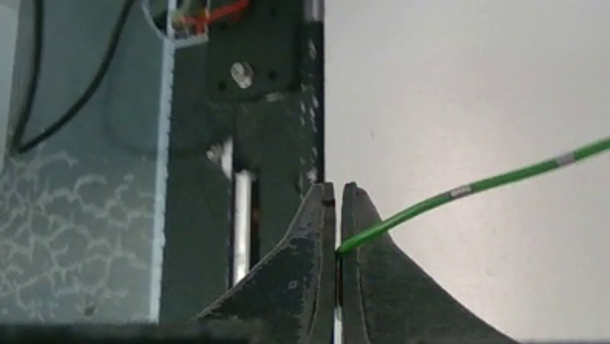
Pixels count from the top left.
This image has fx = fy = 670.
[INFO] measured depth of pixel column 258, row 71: 40 centimetres.
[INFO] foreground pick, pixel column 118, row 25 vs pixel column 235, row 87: Pixel column 235, row 87.
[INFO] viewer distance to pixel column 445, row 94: 34 centimetres.
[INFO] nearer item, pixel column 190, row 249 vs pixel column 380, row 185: Pixel column 380, row 185.
